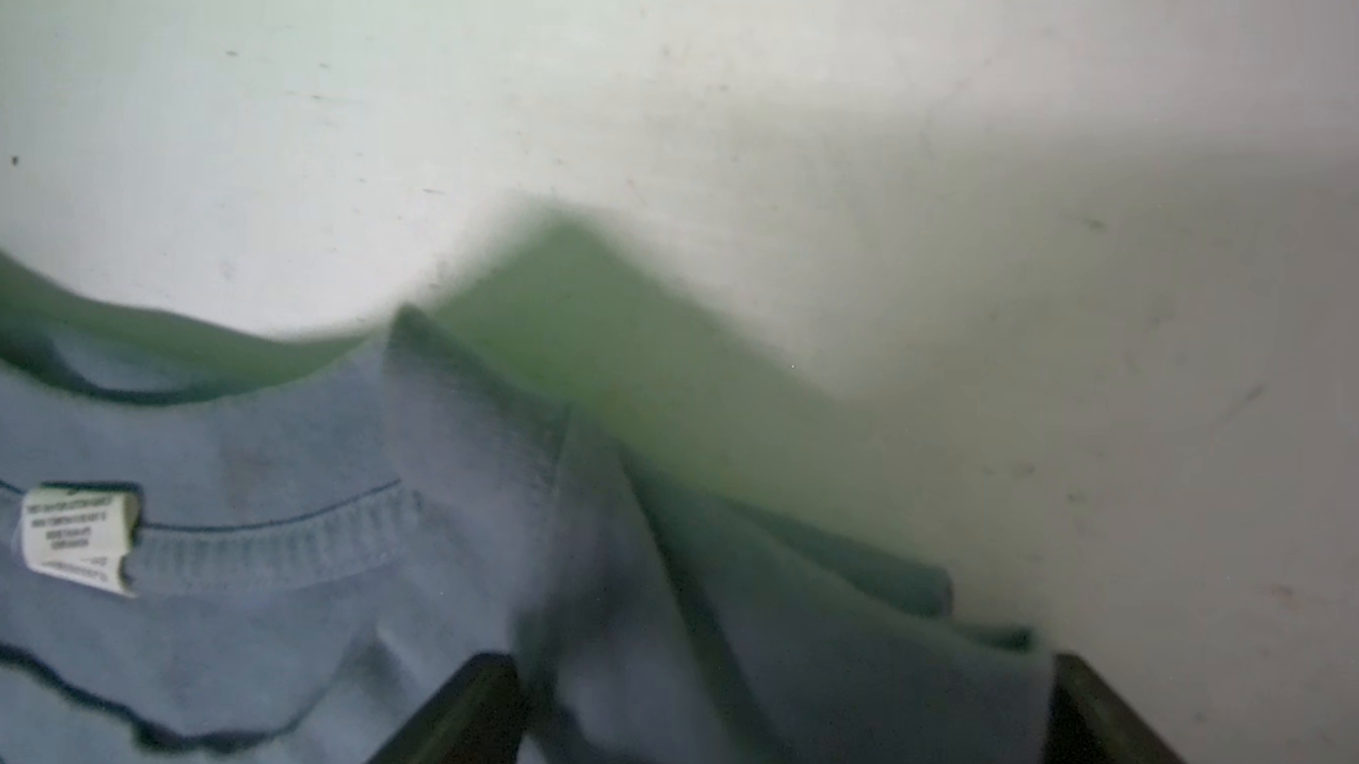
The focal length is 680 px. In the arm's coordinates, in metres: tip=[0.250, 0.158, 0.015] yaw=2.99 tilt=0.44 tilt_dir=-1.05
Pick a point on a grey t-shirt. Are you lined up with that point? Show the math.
Grey t-shirt: at (69, 748)
Going straight down, the gripper lands at: (764, 692)
Offset right in the picture ≈ -0.141 m
Offset up in the picture ≈ -0.037 m
Picture right, in the arm's axes = (cos(yaw), sin(yaw)) = (cos(2.99), sin(2.99)) = (-0.989, 0.151)
Picture up, in the arm's axes = (-sin(yaw), cos(yaw)) = (-0.151, -0.989)
Move = offset right · picture right + offset up · picture up = -0.141 · (-0.989, 0.151) + (-0.037) · (-0.151, -0.989) = (0.145, 0.015) m
Goal = tip + move = (0.250, 0.158) + (0.145, 0.015) = (0.395, 0.173) m
Length of the move = √(0.145² + 0.015²) = 0.146 m
Lined up (within 0.02 m)? 0.146 ≥ 0.02, so no
